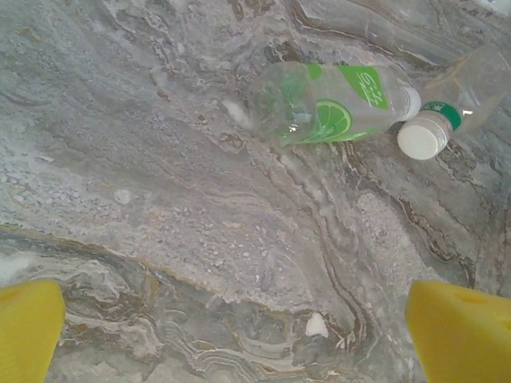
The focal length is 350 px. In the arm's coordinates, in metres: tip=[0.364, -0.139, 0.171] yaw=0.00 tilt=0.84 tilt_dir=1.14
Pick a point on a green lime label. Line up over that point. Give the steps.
Green lime label: at (362, 79)
Where the gripper would land: (134, 285)
Offset right in the picture ≈ 0.153 m
Offset up in the picture ≈ 0.153 m
Picture right, in the arm's axes = (cos(yaw), sin(yaw)) = (cos(0.00), sin(0.00)) = (1.000, 0.000)
Picture up, in the arm's axes = (-sin(yaw), cos(yaw)) = (0.000, 1.000)
Move = offset right × picture right + offset up × picture up = 0.153 × (1.000, 0.000) + 0.153 × (0.000, 1.000) = (0.153, 0.153) m
Goal = tip + move = (0.364, -0.139) + (0.153, 0.153) = (0.517, 0.014) m
Distance to move = √(0.153² + 0.153²) = 0.216 m
Lined up before the move (within 0.02 m)? 0.216 ≥ 0.02, so no
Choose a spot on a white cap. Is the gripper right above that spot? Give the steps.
White cap: at (424, 136)
Where the gripper would land: (134, 285)
Offset right in the picture ≈ 0.241 m
Offset up in the picture ≈ 0.127 m
Picture right, in the arm's axes = (cos(yaw), sin(yaw)) = (cos(0.00), sin(0.00)) = (1.000, 0.000)
Picture up, in the arm's axes = (-sin(yaw), cos(yaw)) = (0.000, 1.000)
Move = offset right × picture right + offset up × picture up = 0.241 × (1.000, 0.000) + 0.127 × (0.000, 1.000) = (0.241, 0.127) m
Goal = tip + move = (0.364, -0.139) + (0.241, 0.127) = (0.605, -0.012) m
Distance to move = √(0.241² + 0.127²) = 0.272 m
Lined up (within 0.02 m)? 0.272 ≥ 0.02, so no
